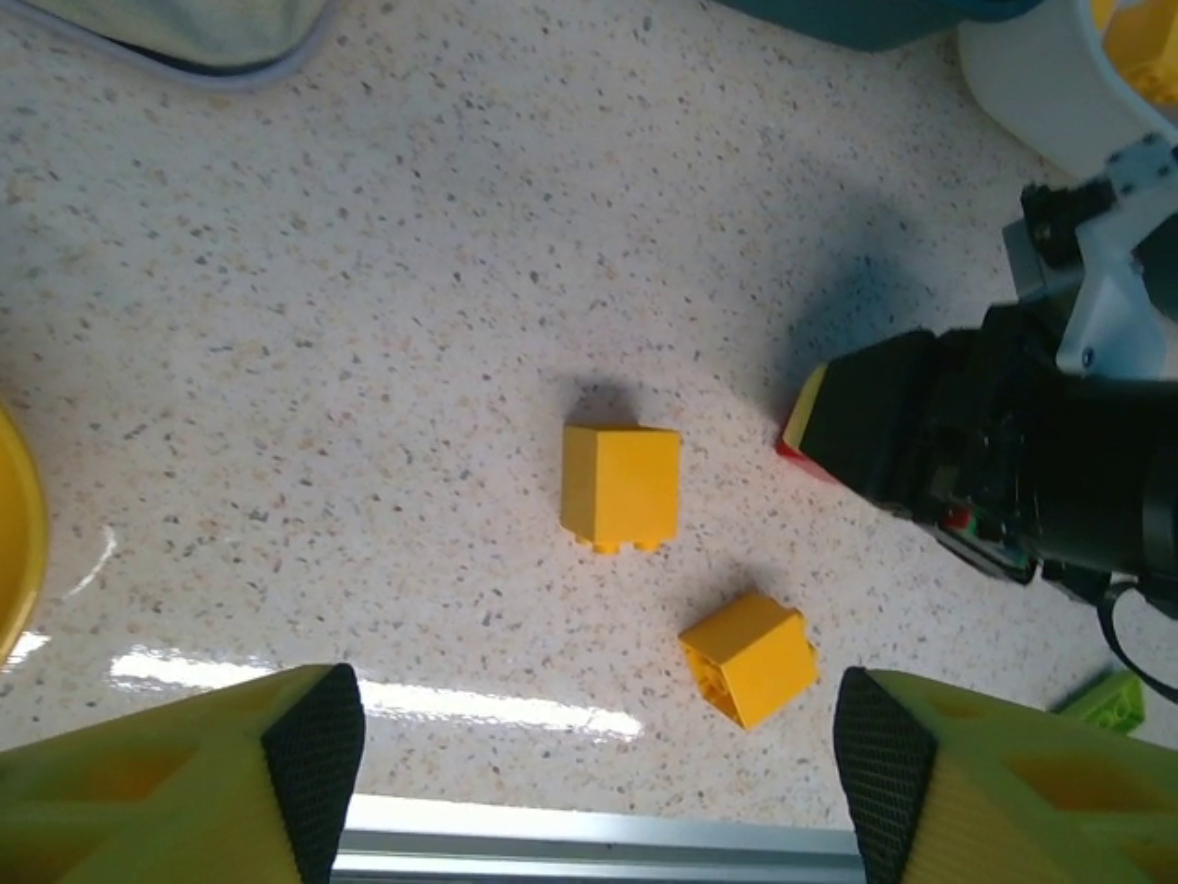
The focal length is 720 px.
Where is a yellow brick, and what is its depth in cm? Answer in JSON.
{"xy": [619, 487], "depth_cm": 24.2}
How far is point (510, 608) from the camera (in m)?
0.264
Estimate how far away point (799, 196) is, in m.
0.298
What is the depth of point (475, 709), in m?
0.262
